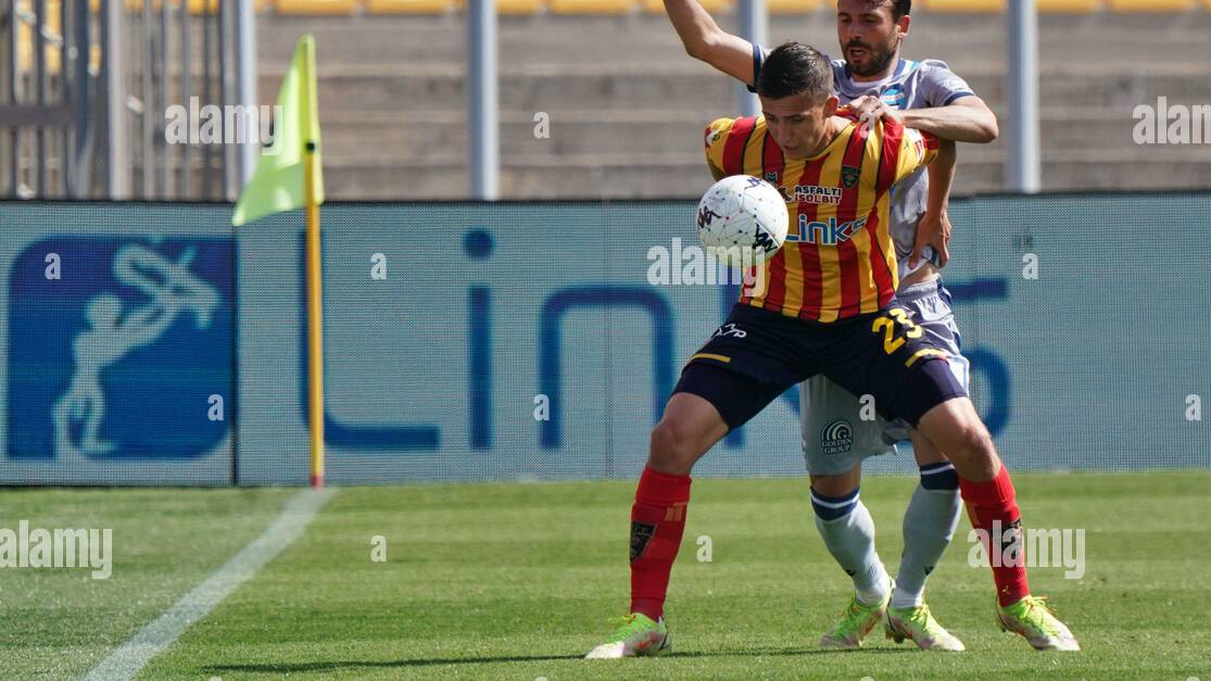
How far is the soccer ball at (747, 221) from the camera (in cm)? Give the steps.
Opposite edges: (695, 221), (788, 221)
True size ≈ 28.3 cm
Size in pixels = 788 − 695 = 93 px
Focal length ≈ 2310 px
Depth = focal length × true size / size in pixels = 2310 × 28.3 / 93 = 702.9 cm
